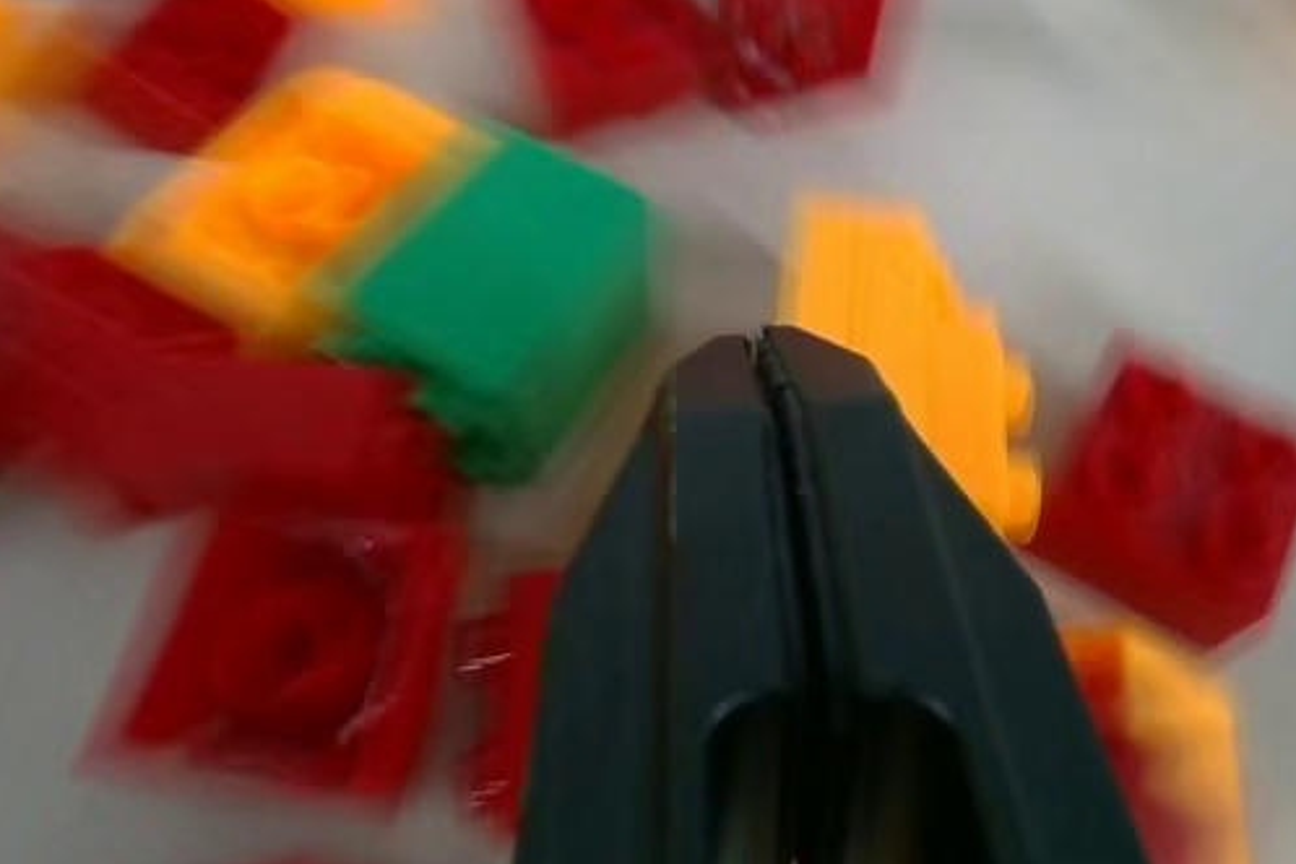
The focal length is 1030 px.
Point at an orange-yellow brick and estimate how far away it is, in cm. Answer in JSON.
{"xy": [240, 232], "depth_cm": 14.4}
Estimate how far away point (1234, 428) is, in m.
0.14
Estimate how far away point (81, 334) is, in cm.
13.5
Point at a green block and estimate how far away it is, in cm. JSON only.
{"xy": [513, 292], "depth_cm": 13.4}
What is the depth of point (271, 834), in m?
0.12
